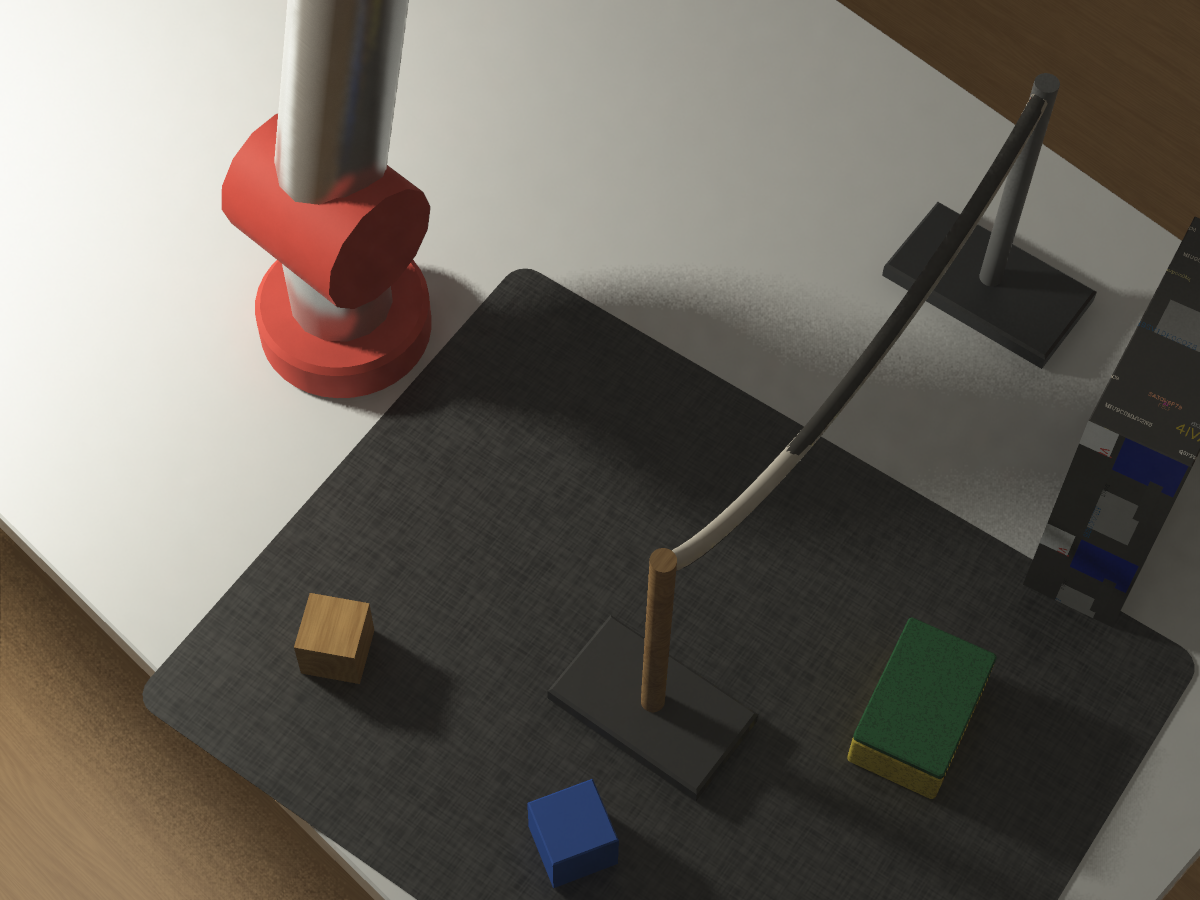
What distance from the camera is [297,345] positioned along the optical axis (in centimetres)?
137.2

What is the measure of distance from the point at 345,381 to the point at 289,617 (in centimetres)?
16.4

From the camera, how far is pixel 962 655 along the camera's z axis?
1257 millimetres

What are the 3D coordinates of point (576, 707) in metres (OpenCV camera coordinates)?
(-0.014, 0.155, 1.264)

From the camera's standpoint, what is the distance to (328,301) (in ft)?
4.380

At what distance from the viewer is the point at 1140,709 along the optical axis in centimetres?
128.3

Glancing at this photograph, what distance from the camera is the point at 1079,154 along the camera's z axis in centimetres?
231.9

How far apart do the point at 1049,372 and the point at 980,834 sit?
1.095 feet

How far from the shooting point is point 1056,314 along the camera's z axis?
141.3 centimetres

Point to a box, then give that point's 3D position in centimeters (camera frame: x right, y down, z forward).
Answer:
[1130, 454], at (29.2, 0.2, 115.9)

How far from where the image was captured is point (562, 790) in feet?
3.970

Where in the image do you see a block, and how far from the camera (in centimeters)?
[334,638], 126.1 centimeters

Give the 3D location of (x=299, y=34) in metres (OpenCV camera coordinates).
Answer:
(-0.168, -0.233, 1.179)

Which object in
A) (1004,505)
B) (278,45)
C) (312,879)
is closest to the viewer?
(1004,505)

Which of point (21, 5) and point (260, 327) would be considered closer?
point (260, 327)

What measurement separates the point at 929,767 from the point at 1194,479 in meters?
0.294

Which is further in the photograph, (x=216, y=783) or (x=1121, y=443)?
(x=216, y=783)

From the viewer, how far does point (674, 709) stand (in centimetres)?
126.4

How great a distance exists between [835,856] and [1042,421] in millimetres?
337
